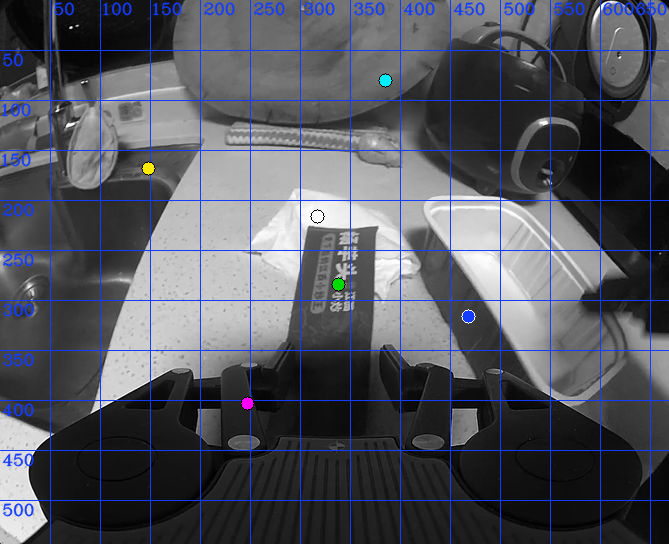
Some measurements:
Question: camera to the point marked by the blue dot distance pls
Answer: Approx. 180mm

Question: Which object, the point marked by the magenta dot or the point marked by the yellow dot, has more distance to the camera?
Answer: The point marked by the yellow dot

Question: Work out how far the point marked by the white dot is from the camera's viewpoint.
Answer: Approx. 261mm

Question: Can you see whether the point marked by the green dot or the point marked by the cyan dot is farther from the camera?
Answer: The point marked by the cyan dot

